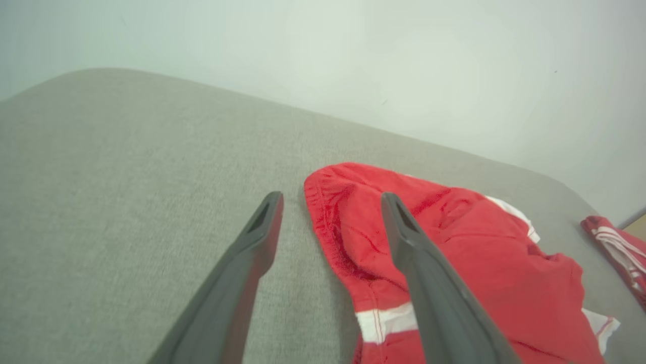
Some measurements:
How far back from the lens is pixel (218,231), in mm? 204
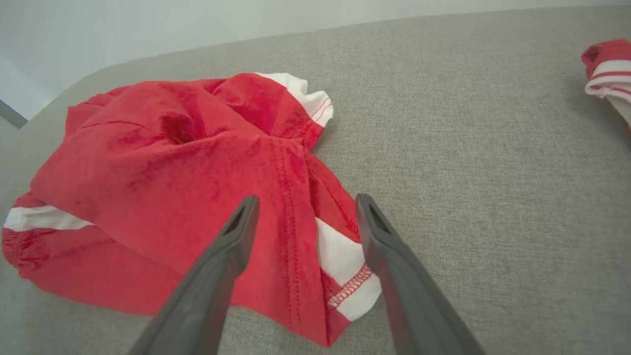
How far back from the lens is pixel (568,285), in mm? 113
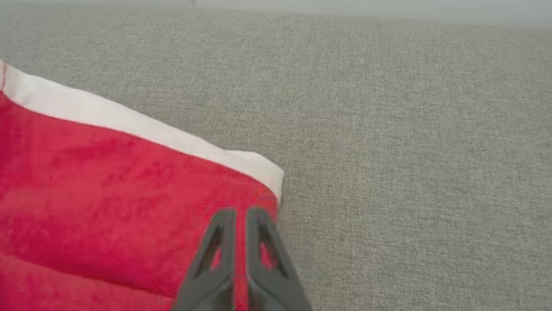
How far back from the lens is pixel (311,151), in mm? 212
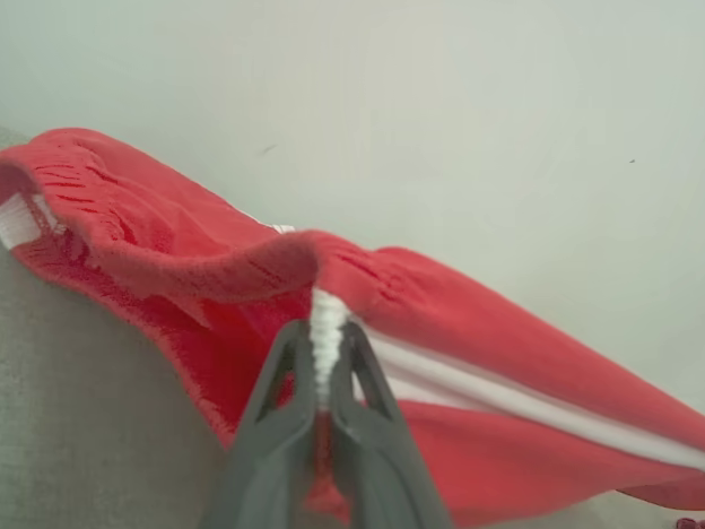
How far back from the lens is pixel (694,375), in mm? 1026
